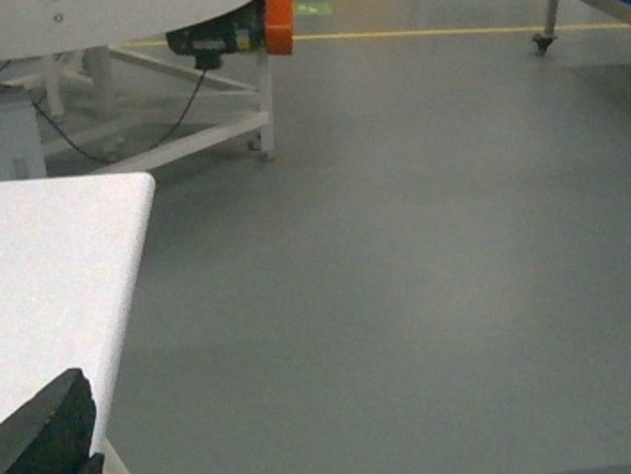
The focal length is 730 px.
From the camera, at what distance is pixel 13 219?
67.1 centimetres

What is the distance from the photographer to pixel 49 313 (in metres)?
0.55

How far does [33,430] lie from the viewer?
8.6cm

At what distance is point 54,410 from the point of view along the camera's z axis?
9.0 centimetres

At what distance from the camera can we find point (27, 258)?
0.62m

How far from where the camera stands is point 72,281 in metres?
0.58

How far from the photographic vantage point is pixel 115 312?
548mm

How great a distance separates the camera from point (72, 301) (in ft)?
1.83
